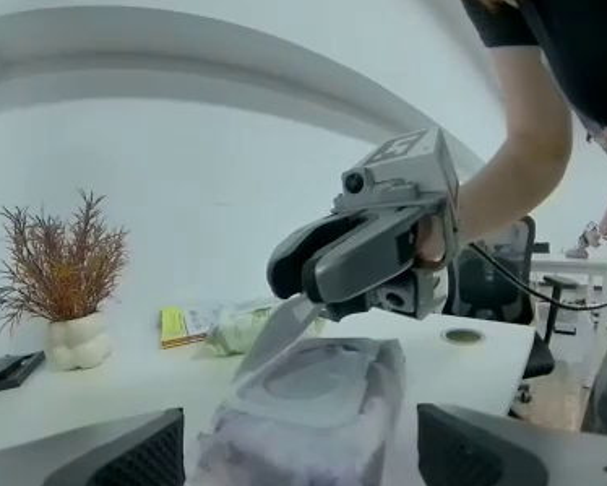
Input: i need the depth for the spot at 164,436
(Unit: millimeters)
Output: 54 mm
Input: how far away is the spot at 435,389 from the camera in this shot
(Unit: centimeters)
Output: 18.9 cm
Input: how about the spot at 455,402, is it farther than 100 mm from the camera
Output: Yes
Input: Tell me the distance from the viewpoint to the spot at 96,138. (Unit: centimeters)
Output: 46.3 cm
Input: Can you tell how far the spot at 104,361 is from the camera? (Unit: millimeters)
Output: 305 mm
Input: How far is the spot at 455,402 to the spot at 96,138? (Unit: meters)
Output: 0.781 m
